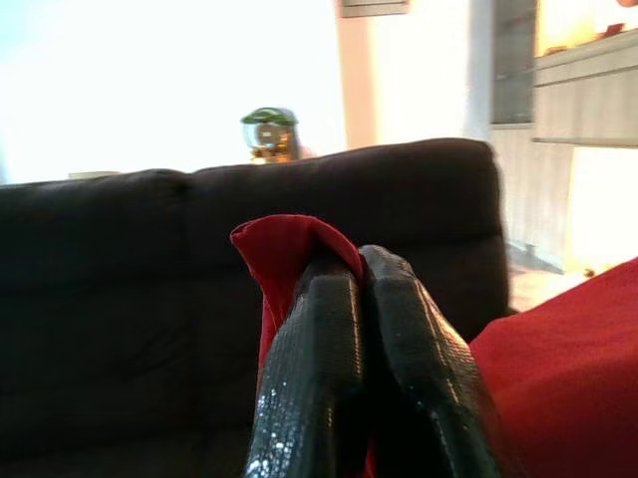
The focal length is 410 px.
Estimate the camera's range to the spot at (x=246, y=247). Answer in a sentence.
From the lens, the spot at (x=246, y=247) is about 89 mm away.
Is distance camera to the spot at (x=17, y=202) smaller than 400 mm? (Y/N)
N
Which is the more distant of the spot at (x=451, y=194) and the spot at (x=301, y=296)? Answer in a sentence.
Looking at the spot at (x=451, y=194) and the spot at (x=301, y=296), the one further back is the spot at (x=451, y=194).
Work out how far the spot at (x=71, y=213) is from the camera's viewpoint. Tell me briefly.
The spot at (x=71, y=213) is at a depth of 780 mm.
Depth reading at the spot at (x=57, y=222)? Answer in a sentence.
Along the camera's viewing axis, the spot at (x=57, y=222) is 775 mm out.
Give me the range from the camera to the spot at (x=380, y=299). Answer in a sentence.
The z-distance from the camera to the spot at (x=380, y=299) is 66 mm.
